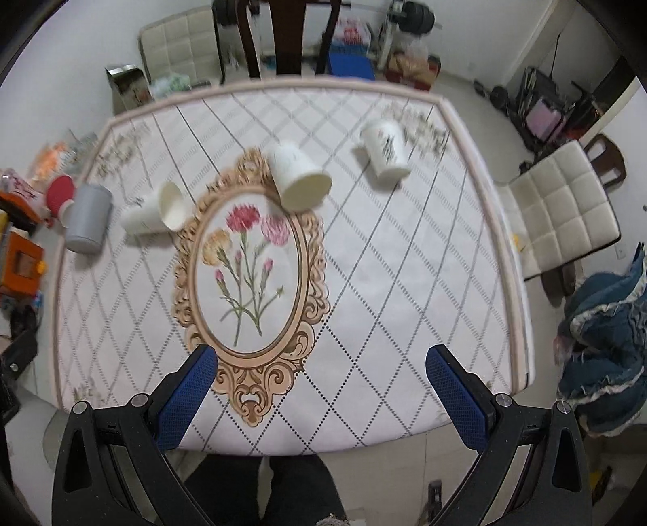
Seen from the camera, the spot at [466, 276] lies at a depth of 13.0 inches.
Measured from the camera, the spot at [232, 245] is 12.3 inches away.
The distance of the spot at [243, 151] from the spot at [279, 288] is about 9.2 inches.
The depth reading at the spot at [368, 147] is 13.5 inches.
